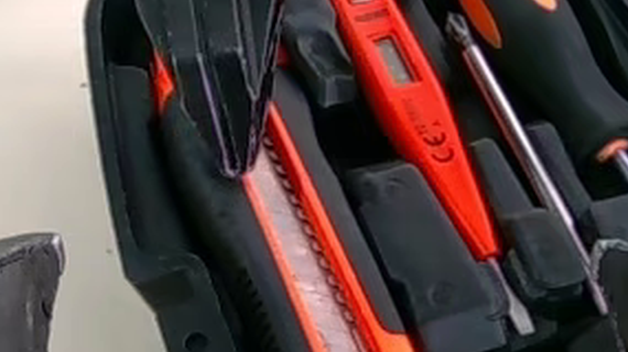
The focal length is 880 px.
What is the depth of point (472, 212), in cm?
20.4
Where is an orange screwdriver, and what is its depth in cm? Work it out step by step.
Position in the image: (397, 75)
Edge pixels: (401, 154), (456, 125)
Apparent span = sqrt((456 - 401)^2 + (154 - 125)^2) = 62 px
Real span ≈ 1.6 cm
Distance = focal length * real span / apparent span = 880 * 1.6 / 62 = 22.7 cm
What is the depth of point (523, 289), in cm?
19.3
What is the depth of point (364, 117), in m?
0.231
